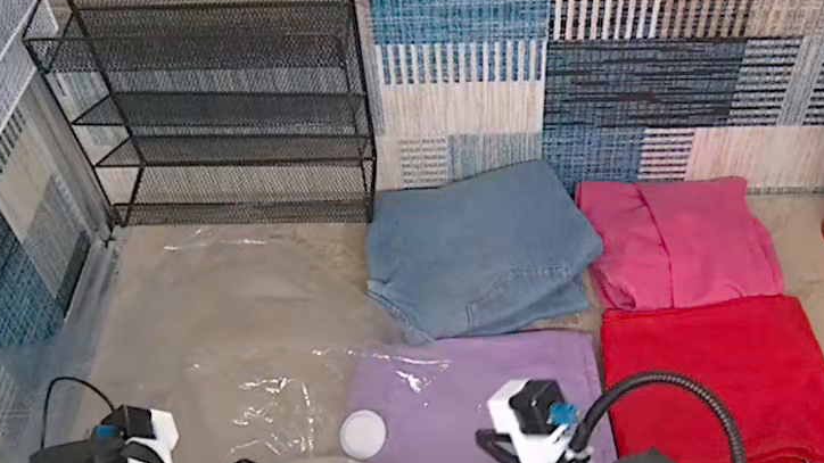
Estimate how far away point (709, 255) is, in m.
1.092
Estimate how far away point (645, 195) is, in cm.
119.6
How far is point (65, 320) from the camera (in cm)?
118.1
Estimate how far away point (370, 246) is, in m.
1.128
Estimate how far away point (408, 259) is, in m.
1.099
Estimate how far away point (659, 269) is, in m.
1.077
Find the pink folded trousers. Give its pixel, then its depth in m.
(661, 245), 1.097 m
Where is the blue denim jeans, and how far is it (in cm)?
(507, 248), 111.6 cm
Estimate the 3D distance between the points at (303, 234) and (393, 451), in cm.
38.5
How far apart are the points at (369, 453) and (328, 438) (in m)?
0.054
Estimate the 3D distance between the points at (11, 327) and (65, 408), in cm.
11.8
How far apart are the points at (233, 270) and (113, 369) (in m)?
0.209
